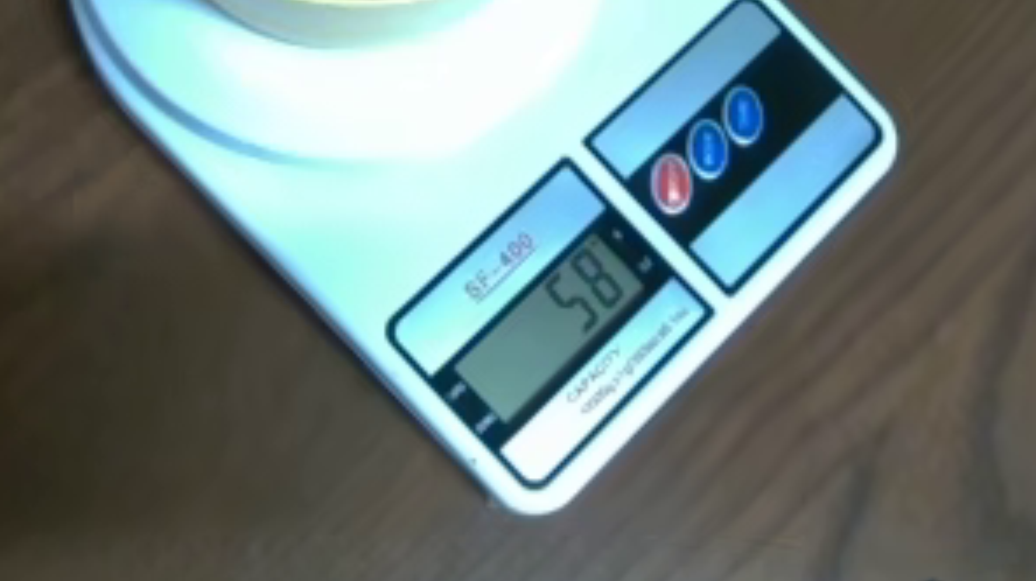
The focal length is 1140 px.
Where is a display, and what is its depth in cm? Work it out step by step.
Position in the image: (575, 302)
Edge pixels: (482, 397), (618, 261)
Apparent span = √((618 − 482)² + (397 − 261)²) = 192 px
Physical span ≈ 5.0 cm
Distance from the camera = focal length × physical span ÷ apparent span = 1140 × 5.0 ÷ 192 = 29.7 cm
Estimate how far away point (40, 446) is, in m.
0.286
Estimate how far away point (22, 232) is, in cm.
30.4
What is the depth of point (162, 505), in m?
0.283
